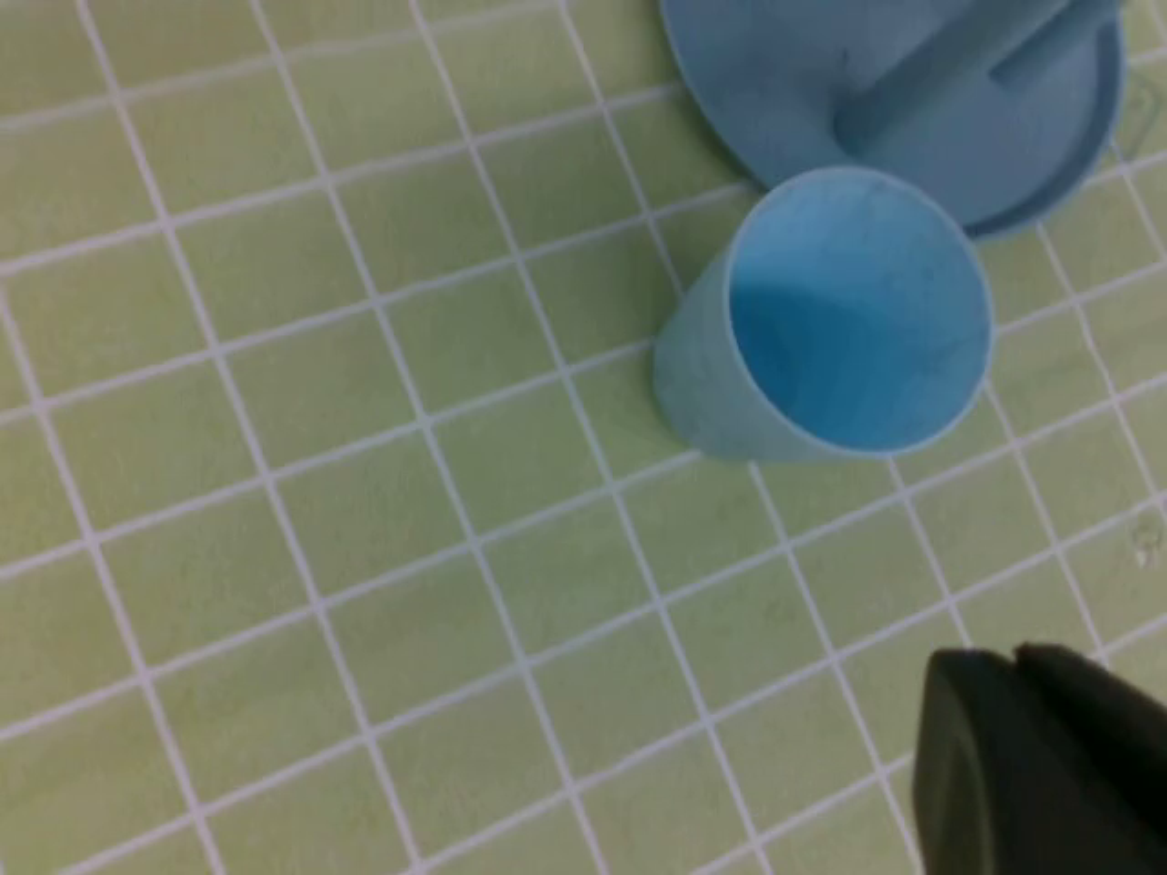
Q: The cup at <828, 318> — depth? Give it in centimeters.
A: Approx. 35.5 centimeters.
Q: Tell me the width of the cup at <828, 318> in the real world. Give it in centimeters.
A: Approx. 9.1 centimeters.
